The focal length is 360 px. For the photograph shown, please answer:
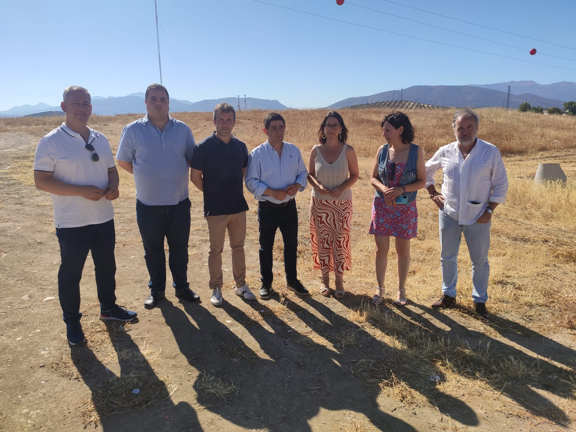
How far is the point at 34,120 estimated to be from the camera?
27.6 m

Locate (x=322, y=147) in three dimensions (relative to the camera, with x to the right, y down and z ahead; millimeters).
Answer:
(371, -731, 3793)

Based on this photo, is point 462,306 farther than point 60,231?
Yes

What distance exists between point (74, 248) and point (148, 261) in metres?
0.84

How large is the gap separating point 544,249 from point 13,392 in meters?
6.40

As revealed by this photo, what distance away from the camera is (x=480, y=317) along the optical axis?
3.55 meters

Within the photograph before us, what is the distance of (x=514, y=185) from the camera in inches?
355

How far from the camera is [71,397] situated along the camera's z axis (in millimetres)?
2461

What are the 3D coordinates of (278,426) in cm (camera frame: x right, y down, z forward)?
(-6, 135, 228)

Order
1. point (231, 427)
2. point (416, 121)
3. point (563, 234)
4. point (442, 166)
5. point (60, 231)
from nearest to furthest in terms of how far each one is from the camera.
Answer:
point (231, 427) < point (60, 231) < point (442, 166) < point (563, 234) < point (416, 121)

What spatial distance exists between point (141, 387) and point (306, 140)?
16.0 metres

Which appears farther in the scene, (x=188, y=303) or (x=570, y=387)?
(x=188, y=303)

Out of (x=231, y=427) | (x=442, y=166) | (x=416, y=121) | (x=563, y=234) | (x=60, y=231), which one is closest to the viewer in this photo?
(x=231, y=427)

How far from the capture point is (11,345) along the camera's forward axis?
118 inches

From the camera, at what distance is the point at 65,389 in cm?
253

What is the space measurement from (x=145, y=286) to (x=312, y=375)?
7.99 ft

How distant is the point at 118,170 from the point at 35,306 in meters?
8.21

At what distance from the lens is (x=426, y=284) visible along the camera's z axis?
440 centimetres

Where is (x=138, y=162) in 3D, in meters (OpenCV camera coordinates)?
(-1.42, -0.51, 3.37)

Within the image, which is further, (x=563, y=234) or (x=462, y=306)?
(x=563, y=234)

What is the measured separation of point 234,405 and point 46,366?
1.54 meters

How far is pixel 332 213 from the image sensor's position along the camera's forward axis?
3811mm

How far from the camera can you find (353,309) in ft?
12.4
